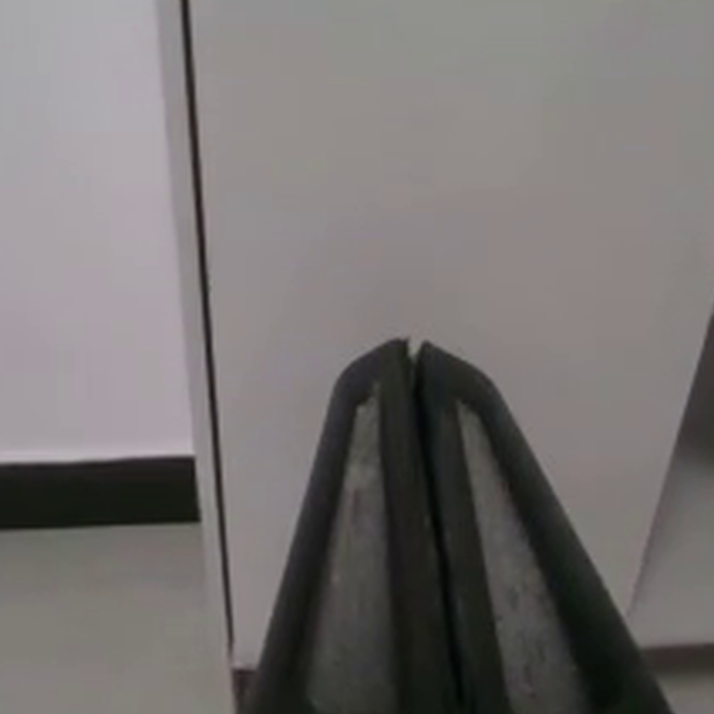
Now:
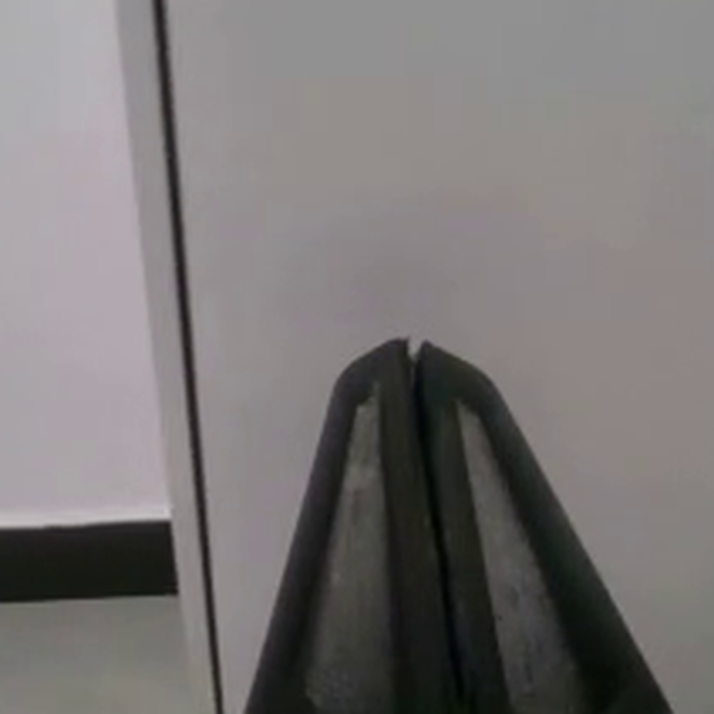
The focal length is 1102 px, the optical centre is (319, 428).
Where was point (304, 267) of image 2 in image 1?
[294, 219]
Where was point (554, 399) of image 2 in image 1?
[471, 317]
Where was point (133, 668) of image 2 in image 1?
[153, 577]
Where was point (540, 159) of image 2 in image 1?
[452, 146]
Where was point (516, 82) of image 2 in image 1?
[434, 94]
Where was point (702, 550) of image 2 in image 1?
[590, 437]
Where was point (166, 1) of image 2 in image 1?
[205, 43]
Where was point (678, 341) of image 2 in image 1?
[558, 275]
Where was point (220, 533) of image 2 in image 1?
[234, 416]
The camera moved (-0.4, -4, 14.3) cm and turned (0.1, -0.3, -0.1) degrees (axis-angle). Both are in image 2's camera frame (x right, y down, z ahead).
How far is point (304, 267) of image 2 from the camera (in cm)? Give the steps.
Match in image 1: (294, 219)
Lens distortion: small
Without the rotation = (294, 219) rotated by (-0.1, 0.3, 0.1) degrees = (300, 221)
Shift in y = 221 - 267 = -46 px
Pixels from centre = 221 - 428 = -207 px
Depth = (focal length * move down - pixels from centre * move ahead) / shift = (1102 * (-4) - (-207) * 14.3) / (-46) = (-4408 - (-2960.1)) / (-46) = -1447.9 / (-46) = 31.5 cm
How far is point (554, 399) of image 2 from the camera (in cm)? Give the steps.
Match in image 1: (471, 317)
Lens distortion: small
Without the rotation = (471, 317) rotated by (-0.1, 0.3, 0.1) degrees = (477, 319)
Shift in y = 319 - 399 = -80 px
Pixels from centre = 319 - 428 = -109 px
Depth = (focal length * move down - pixels from centre * move ahead) / shift = (1102 * (-4) - (-109) * 14.3) / (-80) = (-4408 - (-1558.7)) / (-80) = -2849.3 / (-80) = 35.6 cm
